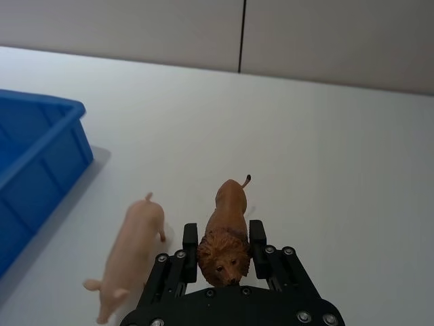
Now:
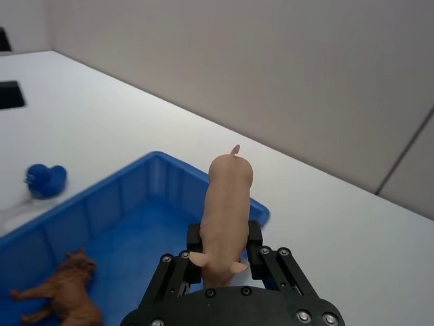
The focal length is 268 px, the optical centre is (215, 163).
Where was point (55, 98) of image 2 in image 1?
out of view
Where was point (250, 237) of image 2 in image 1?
on the gripper
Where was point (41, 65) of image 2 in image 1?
out of view
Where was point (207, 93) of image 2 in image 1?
[38, 21]
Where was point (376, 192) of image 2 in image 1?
[238, 69]
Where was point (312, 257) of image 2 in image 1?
[166, 142]
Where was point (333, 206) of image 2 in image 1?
[192, 94]
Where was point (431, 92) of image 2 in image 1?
out of view
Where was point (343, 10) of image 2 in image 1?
out of view
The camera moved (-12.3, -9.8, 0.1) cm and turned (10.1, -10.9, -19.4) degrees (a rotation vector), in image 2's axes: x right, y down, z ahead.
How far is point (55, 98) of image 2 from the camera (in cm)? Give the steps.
Same point in image 1: out of view, so can't triangulate
Depth ≈ 58.0 cm
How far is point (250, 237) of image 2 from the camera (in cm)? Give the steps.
Same point in image 1: it moves with the camera, so can't triangulate
Depth ≈ 15.9 cm
